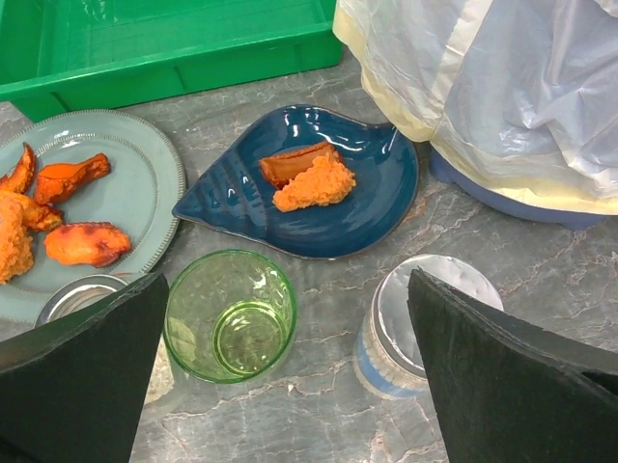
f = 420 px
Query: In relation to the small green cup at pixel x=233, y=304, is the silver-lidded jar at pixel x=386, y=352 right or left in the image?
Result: Right
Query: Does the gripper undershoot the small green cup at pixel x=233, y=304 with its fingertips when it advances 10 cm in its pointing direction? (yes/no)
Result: No
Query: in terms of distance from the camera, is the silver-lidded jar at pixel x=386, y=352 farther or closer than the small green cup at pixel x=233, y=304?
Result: Closer
